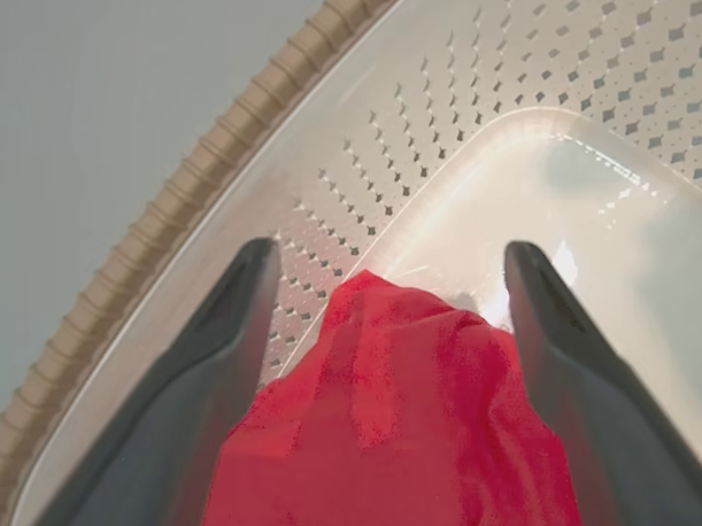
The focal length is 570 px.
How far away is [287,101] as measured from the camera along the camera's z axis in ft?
0.479

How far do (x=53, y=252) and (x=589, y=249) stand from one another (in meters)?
0.253

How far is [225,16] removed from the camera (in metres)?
0.283

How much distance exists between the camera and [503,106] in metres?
0.234

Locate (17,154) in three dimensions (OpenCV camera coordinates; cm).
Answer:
(-16.8, -5.5, 28.6)

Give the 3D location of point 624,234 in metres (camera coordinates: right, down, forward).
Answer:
(0.119, -0.012, 0.239)

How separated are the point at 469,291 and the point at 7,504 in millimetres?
179

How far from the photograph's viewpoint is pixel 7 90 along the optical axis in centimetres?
28.9

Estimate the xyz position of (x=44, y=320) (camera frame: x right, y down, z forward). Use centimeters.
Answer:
(-14.7, 2.8, 27.9)

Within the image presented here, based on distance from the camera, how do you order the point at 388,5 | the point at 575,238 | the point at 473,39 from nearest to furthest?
the point at 388,5 < the point at 473,39 < the point at 575,238

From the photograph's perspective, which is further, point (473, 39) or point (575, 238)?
point (575, 238)

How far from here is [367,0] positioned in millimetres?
143

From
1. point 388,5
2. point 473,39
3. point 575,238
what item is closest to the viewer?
point 388,5

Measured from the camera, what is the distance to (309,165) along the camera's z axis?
0.573ft

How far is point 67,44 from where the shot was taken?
28.8cm

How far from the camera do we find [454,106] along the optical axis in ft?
0.710

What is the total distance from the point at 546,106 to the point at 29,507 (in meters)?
0.227

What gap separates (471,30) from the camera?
0.611ft

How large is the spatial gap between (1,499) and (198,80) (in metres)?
0.211

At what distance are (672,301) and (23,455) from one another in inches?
9.28
